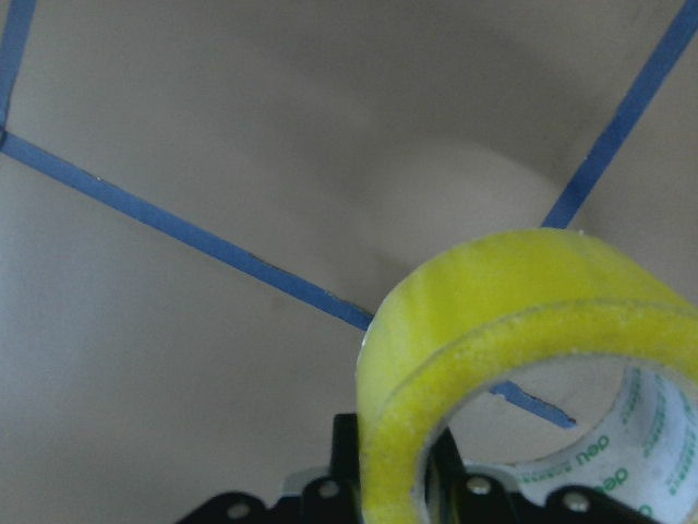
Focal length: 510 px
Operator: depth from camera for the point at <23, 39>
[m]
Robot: 0.211 m
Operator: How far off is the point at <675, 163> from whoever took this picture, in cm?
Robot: 20.6 cm
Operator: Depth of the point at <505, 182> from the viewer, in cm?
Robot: 21.4 cm
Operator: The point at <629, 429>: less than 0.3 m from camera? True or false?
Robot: true
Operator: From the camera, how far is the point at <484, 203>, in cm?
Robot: 21.7 cm
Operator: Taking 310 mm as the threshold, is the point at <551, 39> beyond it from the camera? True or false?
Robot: false
